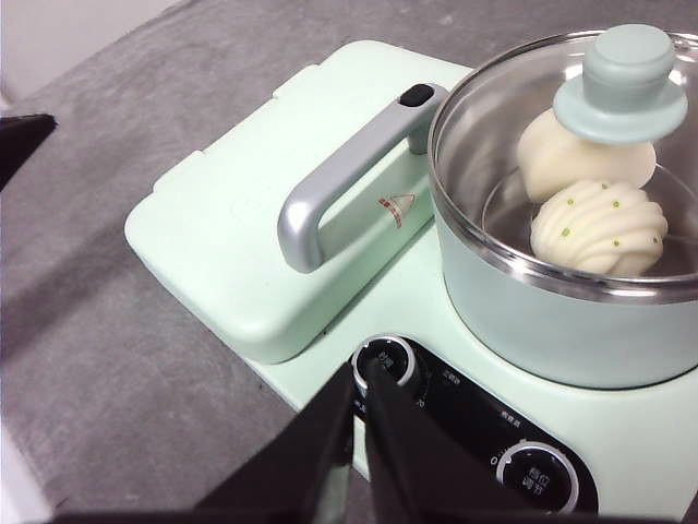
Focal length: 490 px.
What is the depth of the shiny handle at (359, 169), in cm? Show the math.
Actual size ~ 13.4 cm
Edges: (283, 253), (438, 84)
Size in pixels = sqrt((438 - 283)**2 + (253 - 84)**2) = 229 px
Depth = focal length * actual size / size in pixels = 490 * 13.4 / 229 = 28.7 cm
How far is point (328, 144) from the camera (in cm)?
33.9
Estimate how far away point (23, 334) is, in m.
0.410
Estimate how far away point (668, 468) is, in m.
0.211
